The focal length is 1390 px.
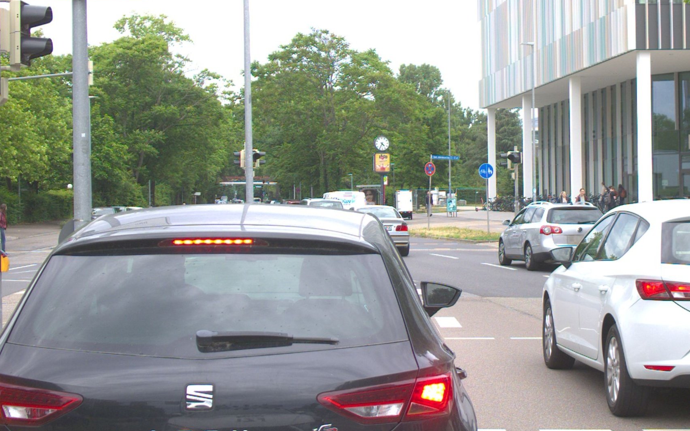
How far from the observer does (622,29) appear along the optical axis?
69.3m

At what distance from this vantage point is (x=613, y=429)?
29.5 ft

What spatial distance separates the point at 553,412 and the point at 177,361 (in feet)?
19.8

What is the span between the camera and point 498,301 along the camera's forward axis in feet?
66.1

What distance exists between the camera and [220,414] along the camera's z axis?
13.3 feet

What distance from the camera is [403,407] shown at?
4.19 m

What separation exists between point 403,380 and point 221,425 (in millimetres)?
563

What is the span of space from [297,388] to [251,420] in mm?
168

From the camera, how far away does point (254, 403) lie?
4036 millimetres

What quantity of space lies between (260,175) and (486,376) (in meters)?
35.1

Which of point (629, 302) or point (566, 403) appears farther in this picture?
point (566, 403)

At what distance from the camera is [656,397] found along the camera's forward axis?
8.40m

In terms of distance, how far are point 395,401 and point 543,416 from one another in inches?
222

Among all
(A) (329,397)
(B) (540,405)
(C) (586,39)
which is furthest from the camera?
(C) (586,39)

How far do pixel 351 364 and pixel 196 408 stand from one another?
47cm

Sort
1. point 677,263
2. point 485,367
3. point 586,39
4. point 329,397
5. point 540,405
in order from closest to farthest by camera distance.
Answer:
point 329,397
point 677,263
point 540,405
point 485,367
point 586,39

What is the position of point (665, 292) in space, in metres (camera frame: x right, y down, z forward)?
(1.94, 0.46, 8.43)

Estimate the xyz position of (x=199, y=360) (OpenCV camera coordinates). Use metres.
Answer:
(-0.43, 0.43, 4.13)

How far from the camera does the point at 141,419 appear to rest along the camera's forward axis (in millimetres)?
4070

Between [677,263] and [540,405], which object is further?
[540,405]

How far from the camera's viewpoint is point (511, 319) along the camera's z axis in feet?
56.8

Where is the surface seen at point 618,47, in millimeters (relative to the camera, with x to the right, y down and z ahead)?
(13757, -8418, 70002)

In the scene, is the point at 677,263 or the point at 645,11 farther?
the point at 645,11
